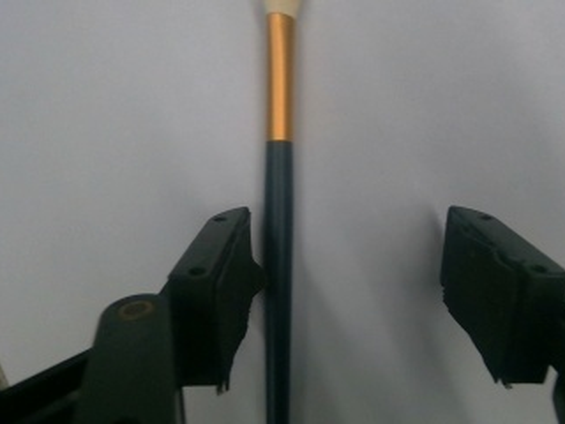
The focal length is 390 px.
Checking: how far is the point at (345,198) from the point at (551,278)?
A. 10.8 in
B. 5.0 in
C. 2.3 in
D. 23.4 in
C. 2.3 in
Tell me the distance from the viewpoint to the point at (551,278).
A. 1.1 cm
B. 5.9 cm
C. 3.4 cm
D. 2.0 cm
B. 5.9 cm
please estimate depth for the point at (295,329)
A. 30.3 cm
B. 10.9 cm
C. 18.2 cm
B. 10.9 cm
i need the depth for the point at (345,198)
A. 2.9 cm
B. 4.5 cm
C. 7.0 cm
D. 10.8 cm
D. 10.8 cm
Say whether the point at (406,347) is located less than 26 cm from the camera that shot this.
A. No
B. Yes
B. Yes
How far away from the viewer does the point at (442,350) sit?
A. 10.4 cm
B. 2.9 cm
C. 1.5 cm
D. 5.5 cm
A. 10.4 cm
